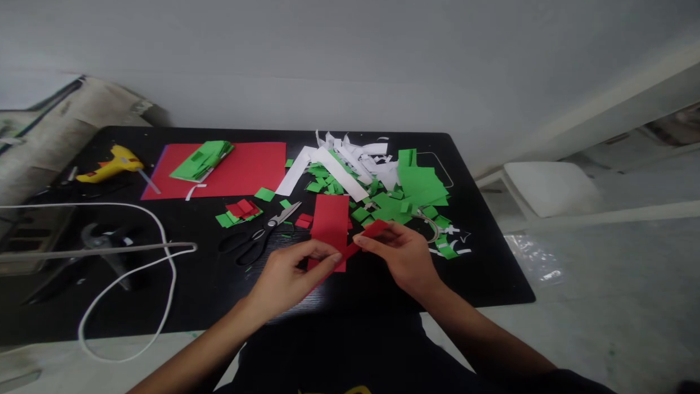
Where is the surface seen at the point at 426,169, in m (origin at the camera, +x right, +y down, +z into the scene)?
(0.197, -0.093, 0.470)

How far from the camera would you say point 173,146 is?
1.478 feet

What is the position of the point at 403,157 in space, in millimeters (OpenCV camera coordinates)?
(134, -132, 457)

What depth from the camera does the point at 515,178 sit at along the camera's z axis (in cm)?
92.8

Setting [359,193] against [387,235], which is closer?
[387,235]

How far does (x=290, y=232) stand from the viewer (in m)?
0.369

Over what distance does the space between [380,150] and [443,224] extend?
0.974 ft

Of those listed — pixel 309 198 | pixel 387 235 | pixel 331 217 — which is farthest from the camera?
pixel 309 198

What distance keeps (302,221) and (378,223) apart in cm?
19.5

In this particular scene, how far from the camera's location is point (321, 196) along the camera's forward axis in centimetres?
40.7

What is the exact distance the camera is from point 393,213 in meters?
0.407

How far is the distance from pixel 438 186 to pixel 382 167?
0.501 ft

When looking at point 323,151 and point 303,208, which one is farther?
point 323,151

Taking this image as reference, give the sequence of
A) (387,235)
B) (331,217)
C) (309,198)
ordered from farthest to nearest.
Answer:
(309,198) > (331,217) > (387,235)

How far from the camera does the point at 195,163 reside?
15.79 inches

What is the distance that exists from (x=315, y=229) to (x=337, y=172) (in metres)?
0.189

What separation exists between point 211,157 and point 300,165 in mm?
208

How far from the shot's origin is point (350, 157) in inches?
18.46

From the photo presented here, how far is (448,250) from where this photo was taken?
1.279 ft

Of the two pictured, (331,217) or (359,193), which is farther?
(359,193)

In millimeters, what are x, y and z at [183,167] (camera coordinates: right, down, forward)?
(-384, -89, 397)

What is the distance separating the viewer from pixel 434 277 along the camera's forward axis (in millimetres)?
235

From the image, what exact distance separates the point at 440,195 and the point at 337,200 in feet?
0.826
